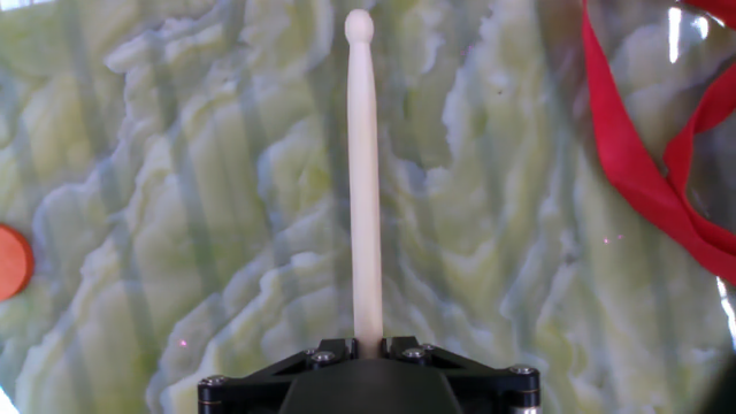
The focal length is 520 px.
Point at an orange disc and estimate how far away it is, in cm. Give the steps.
Position in the image: (16, 252)
Edge pixels: (17, 232), (17, 293)
Span in the image = 293 − 232 = 61 px
Physical span ≈ 3.1 cm
Distance from the camera = focal length × physical span ÷ span in the image = 520 × 3.1 ÷ 61 = 26.4 cm
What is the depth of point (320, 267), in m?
0.28
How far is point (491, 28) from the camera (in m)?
0.27
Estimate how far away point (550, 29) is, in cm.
27.3
